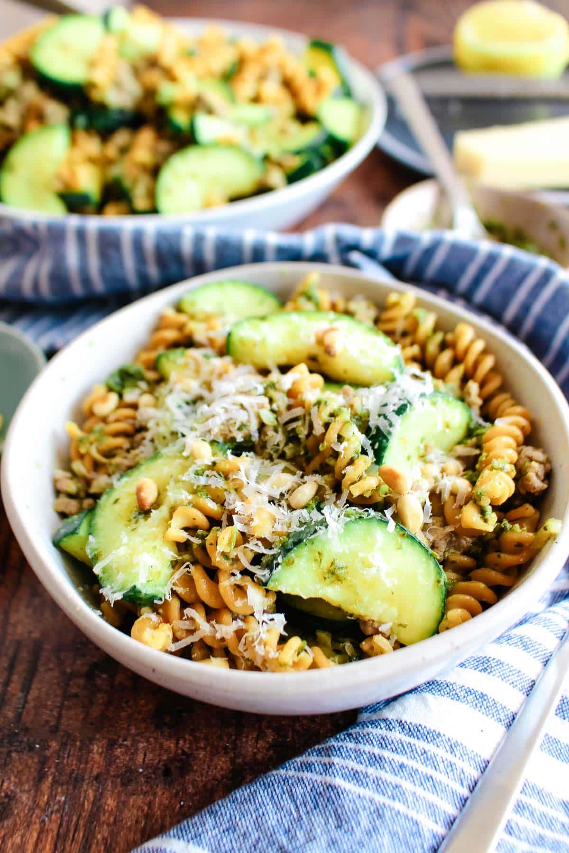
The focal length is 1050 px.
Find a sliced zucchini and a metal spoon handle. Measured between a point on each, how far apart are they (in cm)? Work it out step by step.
Sliced zucchini: pixel (364, 573), depth ≈ 28.2 cm
Metal spoon handle: pixel (435, 150), depth ≈ 52.9 cm
Difference across the image ≈ 18.7 cm
Depth difference = 52.9 − 28.2 = 24.7 cm
Total distance = √(difference across the image² + depth difference²) = √(18.7² + 24.7²) = 31.0 cm
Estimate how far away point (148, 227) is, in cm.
42.4
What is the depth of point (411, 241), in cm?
42.2
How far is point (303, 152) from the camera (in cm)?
48.8
